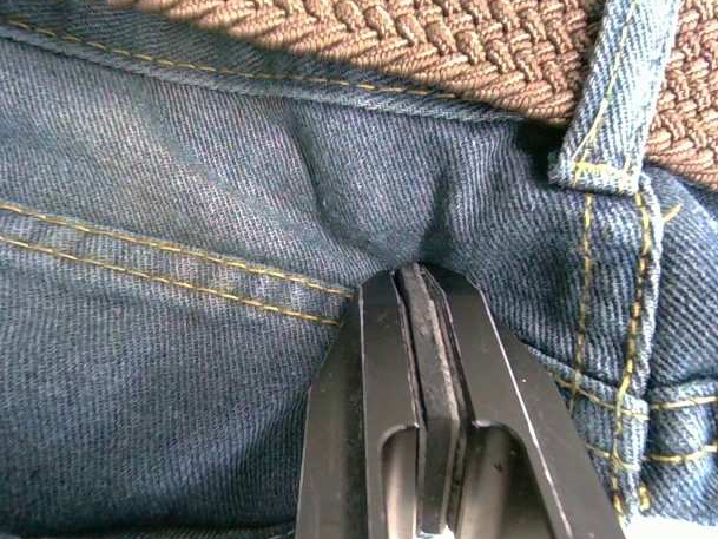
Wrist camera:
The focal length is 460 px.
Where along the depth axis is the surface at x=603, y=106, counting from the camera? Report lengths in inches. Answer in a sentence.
The distance from the camera to the surface at x=603, y=106 is 3 inches.
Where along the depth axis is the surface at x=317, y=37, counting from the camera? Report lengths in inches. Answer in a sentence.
The distance from the camera to the surface at x=317, y=37 is 3 inches.
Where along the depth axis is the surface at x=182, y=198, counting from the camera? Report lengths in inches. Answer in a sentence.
The distance from the camera to the surface at x=182, y=198 is 3 inches.
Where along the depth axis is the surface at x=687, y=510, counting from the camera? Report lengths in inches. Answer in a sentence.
The distance from the camera to the surface at x=687, y=510 is 3 inches.
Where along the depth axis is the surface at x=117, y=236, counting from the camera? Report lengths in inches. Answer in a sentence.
The distance from the camera to the surface at x=117, y=236 is 3 inches.
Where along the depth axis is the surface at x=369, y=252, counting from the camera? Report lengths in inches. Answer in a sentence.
The distance from the camera to the surface at x=369, y=252 is 4 inches.
